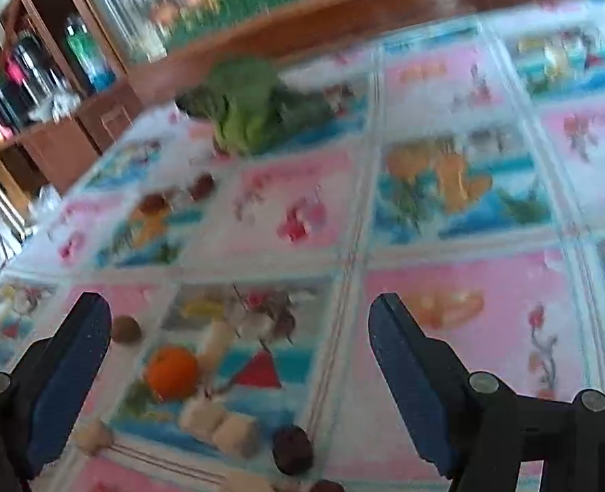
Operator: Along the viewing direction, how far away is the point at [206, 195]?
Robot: 16 inches
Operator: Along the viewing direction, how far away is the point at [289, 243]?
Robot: 12 inches
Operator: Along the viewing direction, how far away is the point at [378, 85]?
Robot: 17 inches
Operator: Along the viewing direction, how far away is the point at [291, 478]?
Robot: 7 inches
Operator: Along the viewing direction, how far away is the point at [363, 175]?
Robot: 13 inches
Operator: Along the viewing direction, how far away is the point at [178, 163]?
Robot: 20 inches
